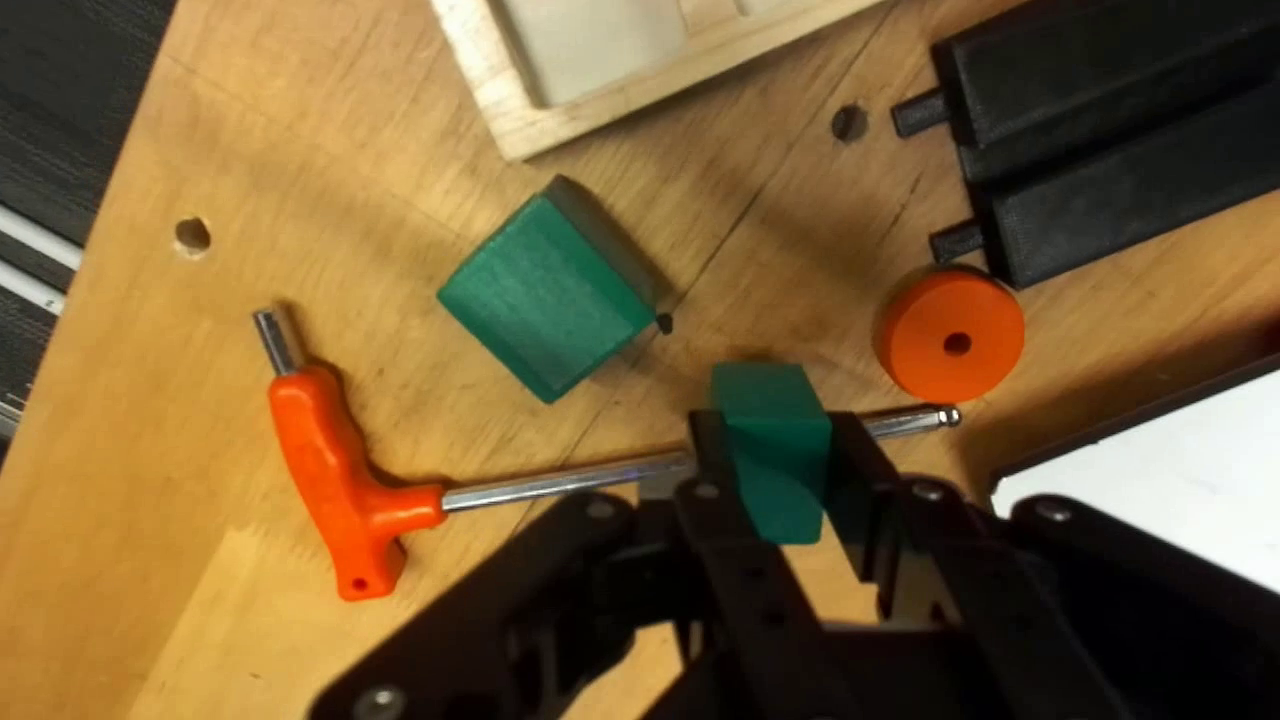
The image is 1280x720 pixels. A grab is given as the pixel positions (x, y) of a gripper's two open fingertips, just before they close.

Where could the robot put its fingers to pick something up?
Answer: [[479, 348], [641, 201]]

